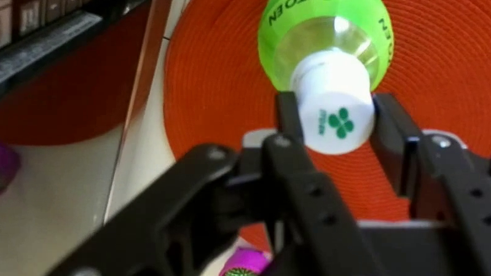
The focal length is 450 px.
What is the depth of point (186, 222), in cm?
9.9
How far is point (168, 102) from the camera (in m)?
0.438
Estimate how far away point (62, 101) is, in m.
0.444
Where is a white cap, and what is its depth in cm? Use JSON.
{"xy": [329, 83], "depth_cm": 16.2}
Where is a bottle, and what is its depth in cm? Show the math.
Position in the image: (326, 32)
Endpoints: (263, 68), (386, 11)
Apparent size = sqrt((386 - 263)^2 + (68 - 11)^2) = 136 px
Actual size: about 6.1 cm
Distance from the camera = focal length * actual size / apparent size = 450 * 6.1 / 136 = 20.2 cm
